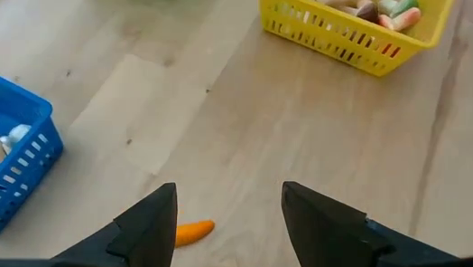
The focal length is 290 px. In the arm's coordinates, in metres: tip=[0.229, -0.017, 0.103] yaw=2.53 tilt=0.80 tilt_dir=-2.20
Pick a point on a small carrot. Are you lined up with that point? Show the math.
Small carrot: at (191, 233)
Where the gripper would land if it went straight down: (212, 242)
Offset right in the picture ≈ -0.015 m
Offset up in the picture ≈ 0.005 m
Picture right, in the arm's axes = (cos(yaw), sin(yaw)) = (cos(2.53), sin(2.53)) = (-0.819, 0.574)
Picture up, in the arm's axes = (-sin(yaw), cos(yaw)) = (-0.574, -0.819)
Move = offset right × picture right + offset up × picture up = -0.015 × (-0.819, 0.574) + 0.005 × (-0.574, -0.819) = (0.009, -0.013) m
Goal = tip + move = (0.229, -0.017) + (0.009, -0.013) = (0.238, -0.030) m
Distance to move = √(0.009² + (-0.013)²) = 0.016 m
Lined up (within 0.02 m)? 0.016 < 0.02, so yes
